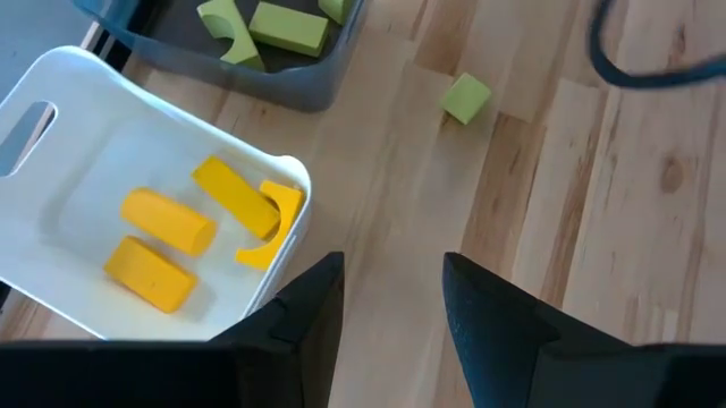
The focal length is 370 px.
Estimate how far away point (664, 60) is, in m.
0.329
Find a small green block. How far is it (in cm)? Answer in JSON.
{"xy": [464, 98], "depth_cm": 30.0}
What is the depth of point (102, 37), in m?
0.305
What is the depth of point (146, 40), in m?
0.264
